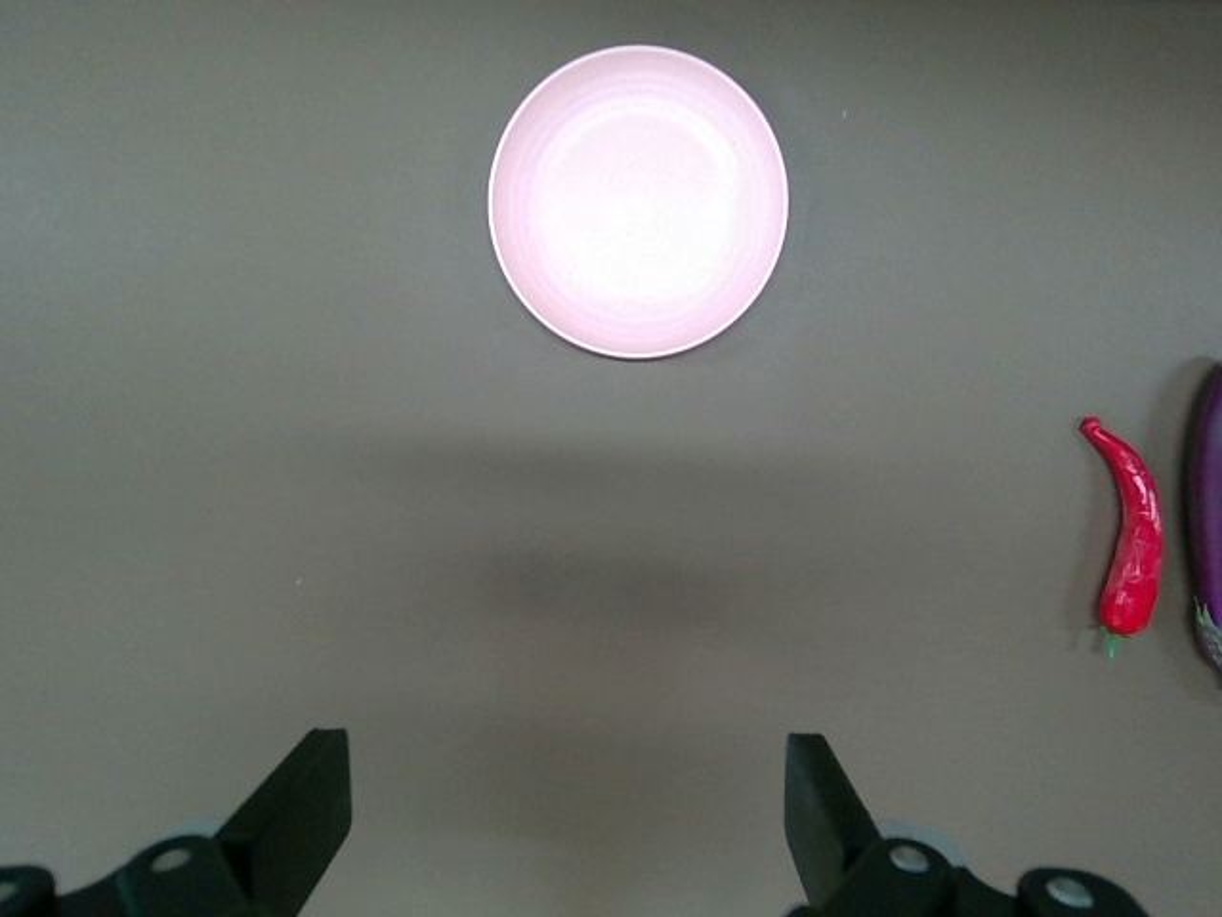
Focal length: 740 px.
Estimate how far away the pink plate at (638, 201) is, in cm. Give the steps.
Real size: about 20.0 cm
Edge pixels: (529, 311), (746, 94)
Size in the image = sqrt((746 - 529)^2 + (311 - 94)^2) = 307 px
Distance from the camera = focal length * real size / size in the image = 740 * 20.0 / 307 = 48.2 cm
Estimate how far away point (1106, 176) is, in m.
0.499
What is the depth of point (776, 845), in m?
0.592
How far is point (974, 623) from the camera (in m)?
0.558
